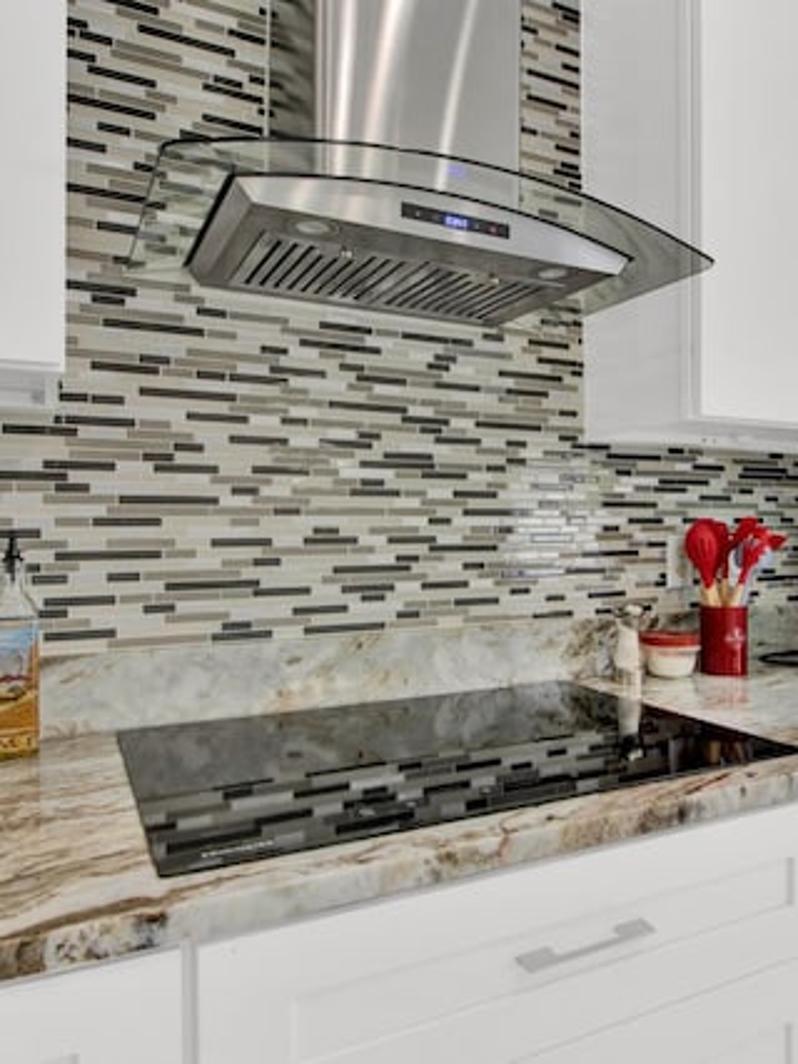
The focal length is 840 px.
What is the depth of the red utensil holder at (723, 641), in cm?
171.8
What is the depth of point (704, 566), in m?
1.776
